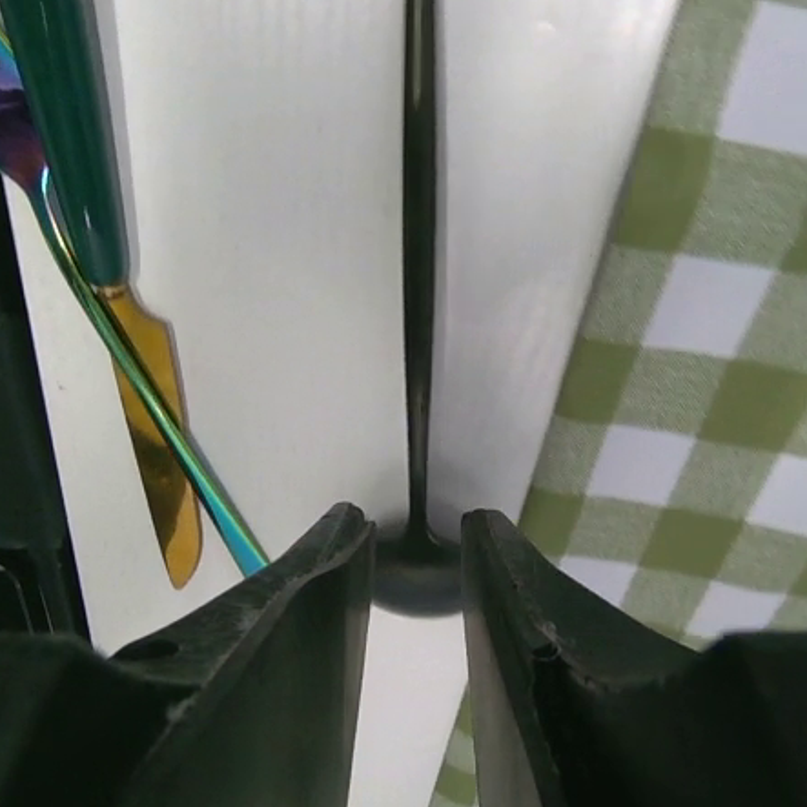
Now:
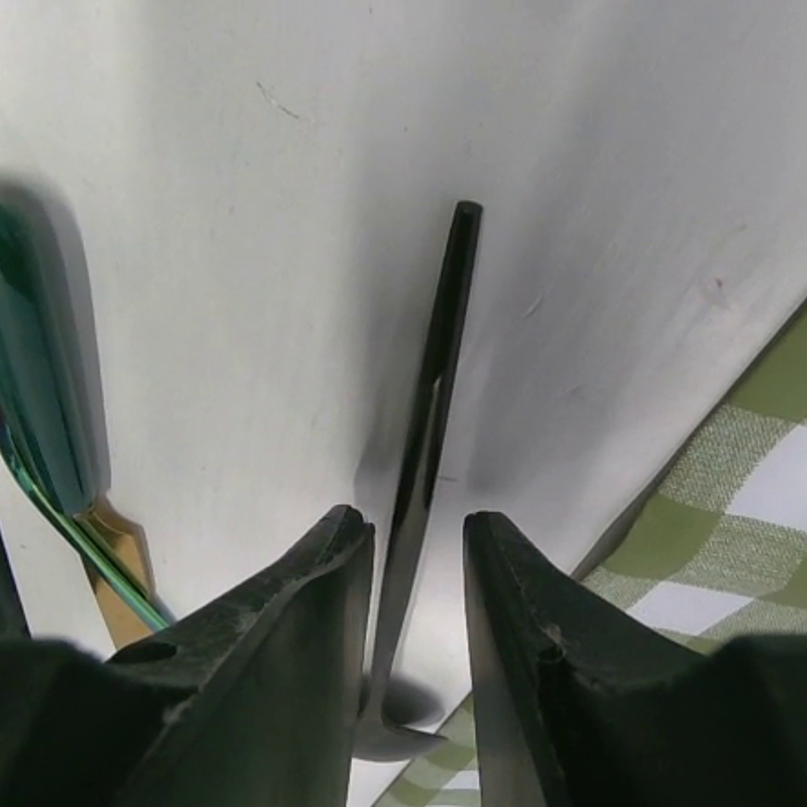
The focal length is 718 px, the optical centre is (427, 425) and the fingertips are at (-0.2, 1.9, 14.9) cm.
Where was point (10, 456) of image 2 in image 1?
[42, 216]
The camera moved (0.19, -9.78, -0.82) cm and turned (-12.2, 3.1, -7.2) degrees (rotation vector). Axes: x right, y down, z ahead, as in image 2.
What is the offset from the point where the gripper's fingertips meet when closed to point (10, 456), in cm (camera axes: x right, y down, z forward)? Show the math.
Same point in image 1: (42, 216)
Lens distortion: small
With the camera's turn undone = (42, 216) rotated by (12.2, -3.1, 7.2) degrees = (-8, -32)
Disparity in y = -32 − 456 = -488 px
Pixels from centre = -32 − 425 = -457 px
Depth = (focal length × move down − pixels from centre × move ahead) / disparity = (718 × (-9.78) − (-457) × (-0.82)) / (-488) = (-7022.04 − 374.74) / (-488) = -7396.78 / (-488) = 15.2 cm
Right of the camera = (x − centre x) × depth / focal length = (10 − 427) × 15.2 / 718 = -8.8 cm
Down from the camera = (y − centre y) × depth / focal length = (456 − 425) × 15.2 / 718 = 0.7 cm
From the fingertips = (right, down, depth) − fingertips = (-8.8, 0.7, 15.2) − (-0.2, 1.9, 14.9) = (-8.6, -1.2, 0.3) cm
Between the fingers? no
